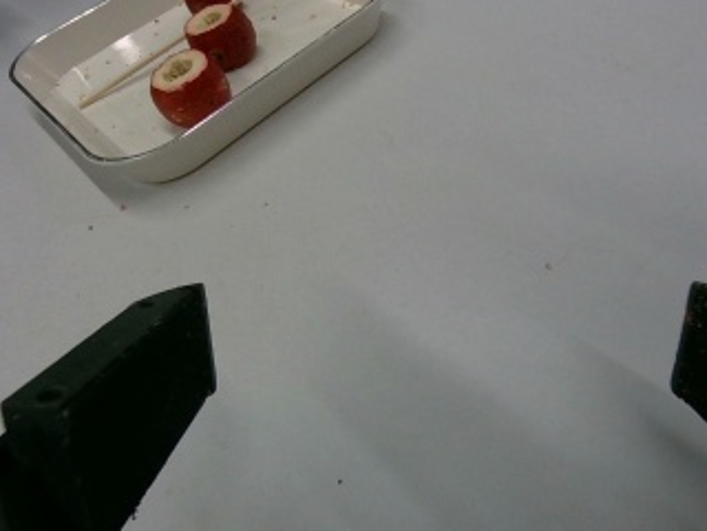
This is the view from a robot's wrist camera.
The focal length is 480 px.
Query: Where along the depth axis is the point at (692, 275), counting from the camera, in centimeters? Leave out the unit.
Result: 11.5
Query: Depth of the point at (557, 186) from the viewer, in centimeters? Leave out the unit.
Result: 14.3
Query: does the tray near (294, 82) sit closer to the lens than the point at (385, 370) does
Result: no
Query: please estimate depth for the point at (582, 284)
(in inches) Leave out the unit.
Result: 4.8
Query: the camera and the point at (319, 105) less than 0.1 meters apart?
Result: no
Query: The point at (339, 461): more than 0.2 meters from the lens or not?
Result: no
